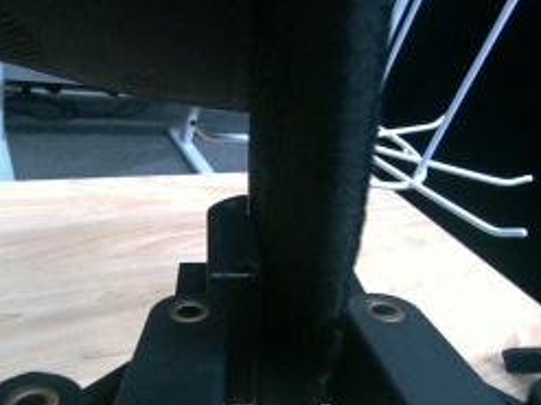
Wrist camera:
How do the point at [493, 99] and the point at [18, 268] compare, which is closer to the camera?
the point at [18, 268]
Estimate the camera's range to the point at [99, 349]. A rough figure will do.
0.34 metres
Identify the one closer to the camera: the point at [106, 355] or the point at [55, 270].
the point at [106, 355]
How far is the point at [55, 270] from the point at [18, 268]? A rough figure will do.
0.03 metres
Of the two, the point at [522, 84] and the point at [73, 220], which one is farther back?
the point at [522, 84]
how far is it the point at [522, 84] to the point at [99, 349]
A rough figure will do.
1.18 metres
Say how far the point at [106, 355] is from the point at [73, 220]. A rough figure will do.
0.17 metres
